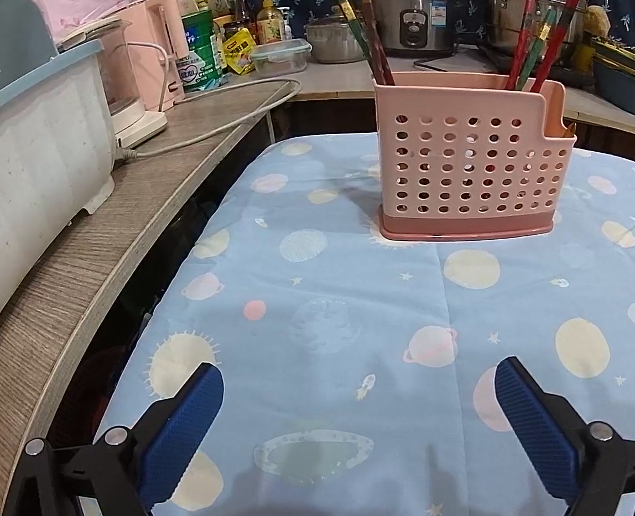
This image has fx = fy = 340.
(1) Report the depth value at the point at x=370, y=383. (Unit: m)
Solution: 0.218 metres
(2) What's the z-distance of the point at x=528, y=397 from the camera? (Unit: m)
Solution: 0.078 metres
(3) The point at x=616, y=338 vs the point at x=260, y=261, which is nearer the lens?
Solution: the point at x=616, y=338
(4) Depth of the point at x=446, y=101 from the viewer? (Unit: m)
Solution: 0.220 metres
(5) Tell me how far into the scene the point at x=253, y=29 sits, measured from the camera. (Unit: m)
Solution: 0.838 metres
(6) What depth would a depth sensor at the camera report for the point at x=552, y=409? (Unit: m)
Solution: 0.068 metres
